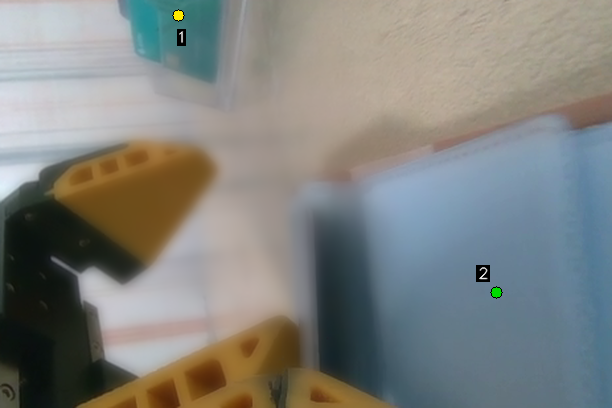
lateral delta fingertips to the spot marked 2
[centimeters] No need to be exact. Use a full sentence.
Compared with the fingertips, the spot marked 2 sits off to the side by 3 cm to the right.

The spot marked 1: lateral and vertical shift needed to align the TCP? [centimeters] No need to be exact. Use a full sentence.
Lining the jaws up with the spot marked 1 requires a translation of 6 cm to the left and 4 cm up.

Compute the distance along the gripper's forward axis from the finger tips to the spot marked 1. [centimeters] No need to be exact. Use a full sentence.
To be level with the spot marked 1, the gripper must still advance 23 cm.

